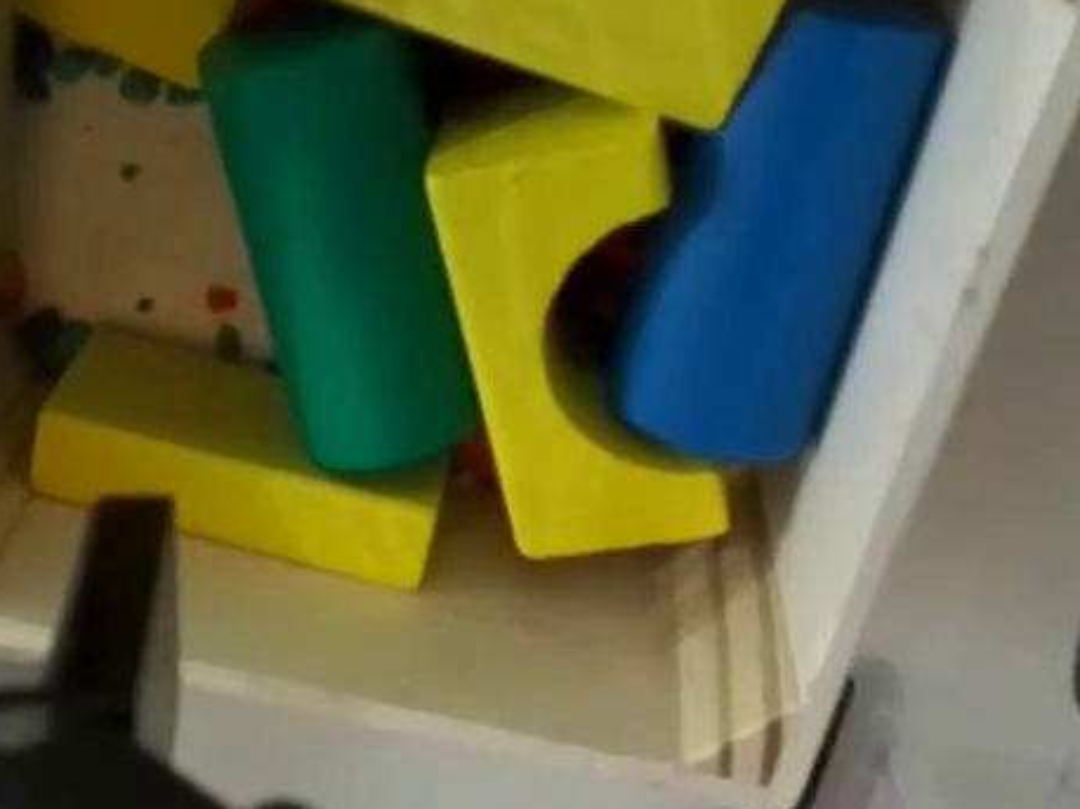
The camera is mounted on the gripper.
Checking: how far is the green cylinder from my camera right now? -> roughly 0.230 metres
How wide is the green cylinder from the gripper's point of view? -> roughly 0.025 metres
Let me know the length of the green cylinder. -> roughly 0.064 metres
